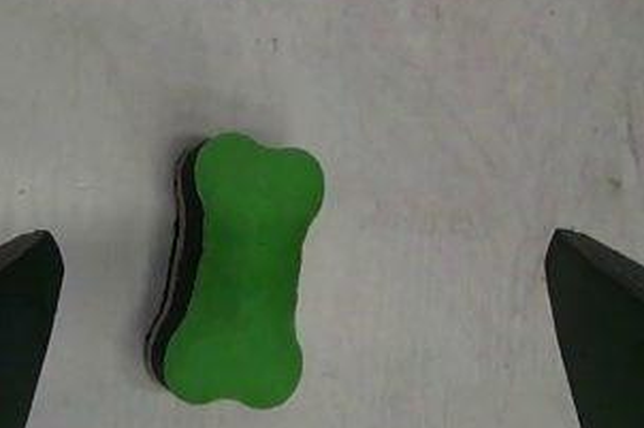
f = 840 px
Let me know whether the green eraser located at (222, 341) exceeds 70 millimeters in width. Answer yes or no.

No

How long does the green eraser located at (222, 341) measure from end to end? Give it in millimetres.

Around 69 millimeters

